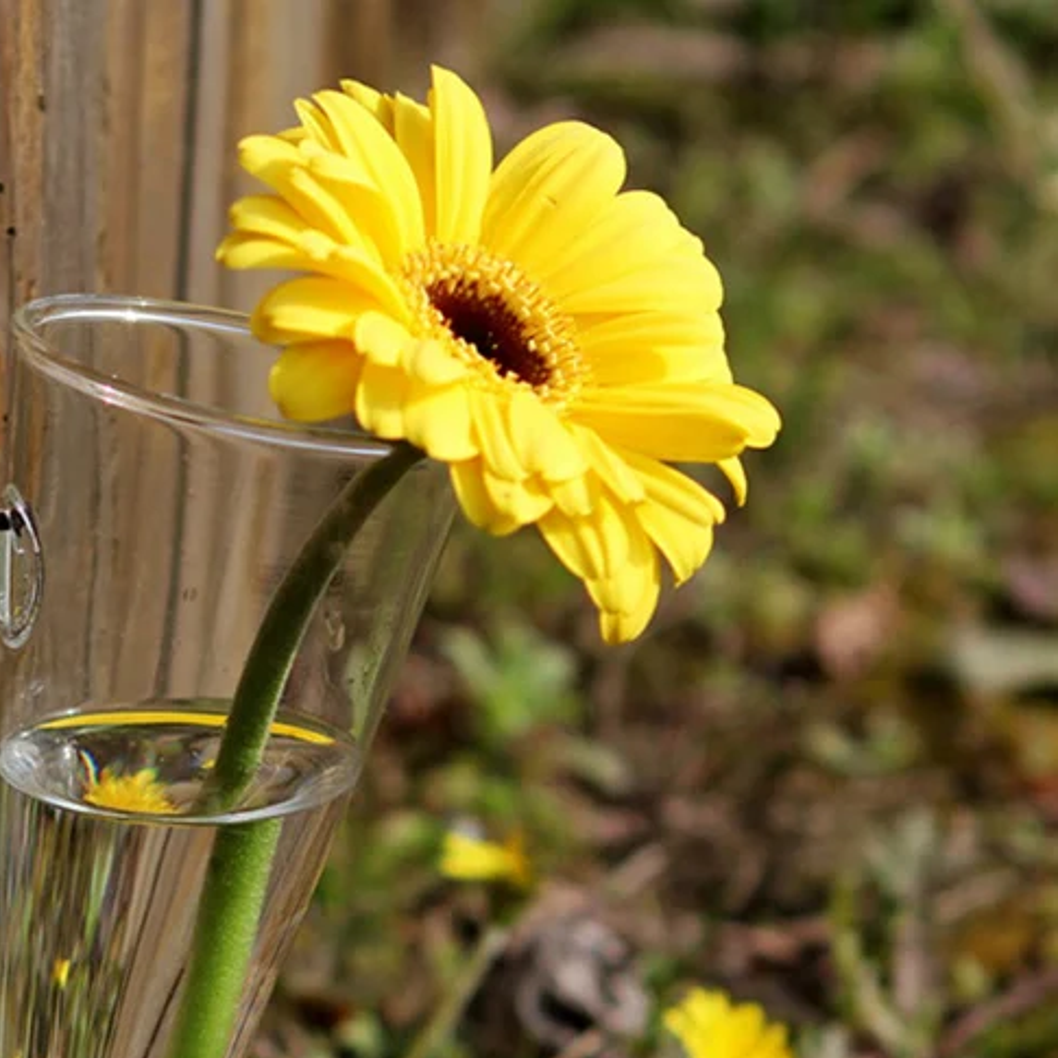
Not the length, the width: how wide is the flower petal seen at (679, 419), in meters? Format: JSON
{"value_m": 0.011}
